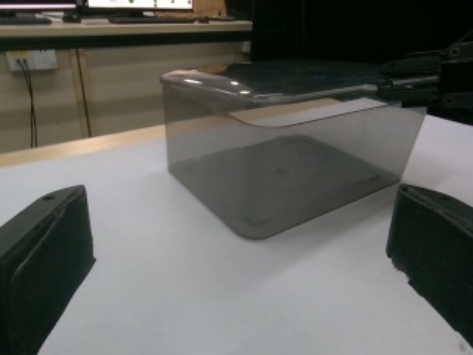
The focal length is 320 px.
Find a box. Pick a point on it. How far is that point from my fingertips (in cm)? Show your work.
Where the fingertips would meet: pixel (233, 199), depth ~ 11.4 cm
Box: pixel (288, 144), depth ~ 22.8 cm
Forward = object depth - fingertip depth = 22.8 - 11.4 = 11.4 cm
Right of the fingertips ~ 4.9 cm
Down from the fingertips ~ -3.1 cm
Distance = sqrt(forward**2 + right**2 + down**2) = sqrt(11.4**2 + 4.9**2 + (-3.1)**2) = 12.8 cm
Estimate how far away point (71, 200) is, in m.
0.082
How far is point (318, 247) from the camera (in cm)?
25.7
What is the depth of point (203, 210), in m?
0.298
